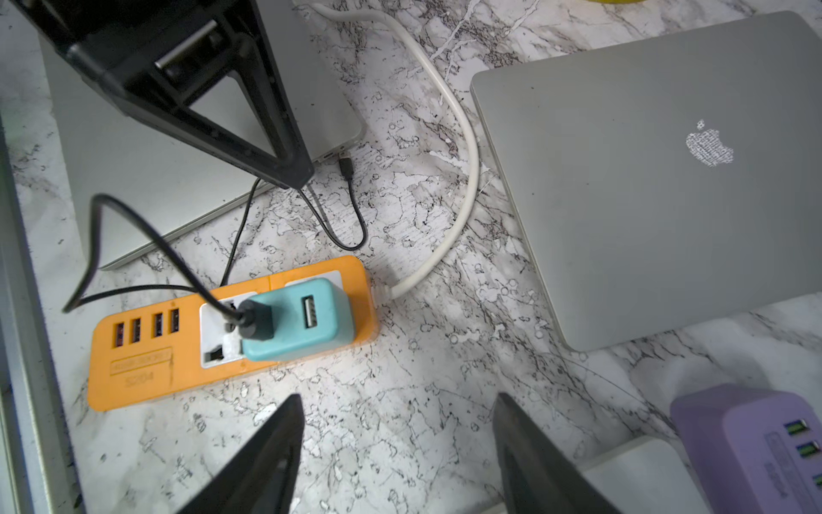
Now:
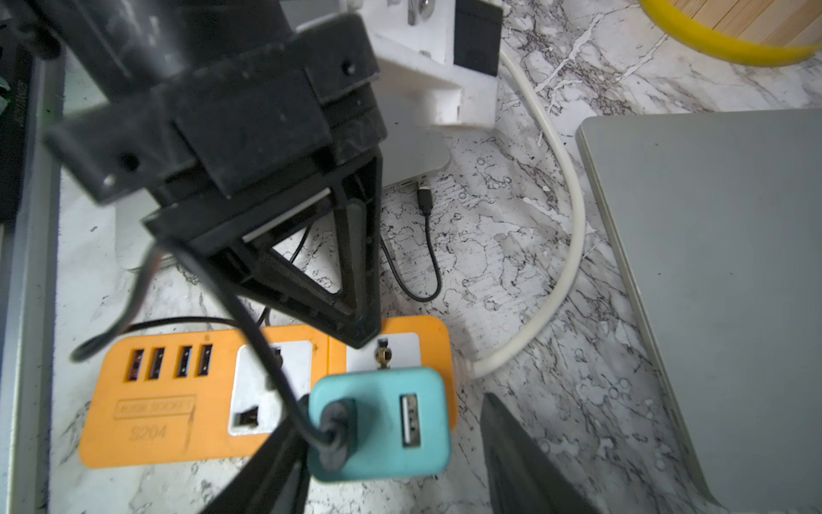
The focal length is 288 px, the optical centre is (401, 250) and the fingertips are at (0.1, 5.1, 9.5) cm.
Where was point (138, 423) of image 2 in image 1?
[130, 374]
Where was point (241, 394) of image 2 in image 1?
[207, 339]
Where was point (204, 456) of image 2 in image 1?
[187, 387]
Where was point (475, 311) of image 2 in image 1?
[395, 250]
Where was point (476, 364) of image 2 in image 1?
[394, 287]
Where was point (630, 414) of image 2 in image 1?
[517, 304]
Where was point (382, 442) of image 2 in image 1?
[290, 327]
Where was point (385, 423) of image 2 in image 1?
[292, 316]
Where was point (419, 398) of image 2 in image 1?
[315, 297]
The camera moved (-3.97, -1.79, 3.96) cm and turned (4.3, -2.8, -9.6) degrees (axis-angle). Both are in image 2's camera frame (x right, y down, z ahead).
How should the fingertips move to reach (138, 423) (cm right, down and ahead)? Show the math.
In image 1: (130, 374)
Lens distortion: small
With the camera's turn undone = (130, 374) rotated by (-4.3, 2.8, 9.6) degrees = (130, 348)
Parallax in y = 348 - 423 = -75 px
Pixels from centre = 348 - 250 = 98 px
Depth = (focal length * move down - pixels from centre * move ahead) / parallax = (288 * (-1.79) - 98 * 3.96) / (-75) = (-515.52 - 388.08) / (-75) = -903.6 / (-75) = 12.0 cm
Right of the camera ~ -11.0 cm
Down from the camera ~ 6.7 cm
Offset = (right, down, depth) - fingertips = (-11.0, 6.7, 12.0) - (0.1, 5.1, 9.5) = (-11.1, 1.6, 2.5) cm
If I closed now, would that point be between the fingertips? no
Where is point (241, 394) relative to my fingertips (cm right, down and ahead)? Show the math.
In image 1: (207, 339)
Lens distortion: small
With the camera's turn undone = (207, 339) rotated by (-4.3, 2.8, 9.6) degrees = (209, 327)
Parallax in y = 327 - 394 = -67 px
Pixels from centre = 327 - 250 = 77 px
Depth = (focal length * move down - pixels from centre * move ahead) / parallax = (288 * (-1.79) - 77 * 3.96) / (-67) = (-515.52 - 304.92) / (-67) = -820.44 / (-67) = 12.2 cm
Right of the camera ~ -6.7 cm
Down from the camera ~ 5.7 cm
Offset = (right, down, depth) - fingertips = (-6.7, 5.7, 12.2) - (0.1, 5.1, 9.5) = (-6.8, 0.6, 2.7) cm
If I closed now, would that point be between the fingertips? no
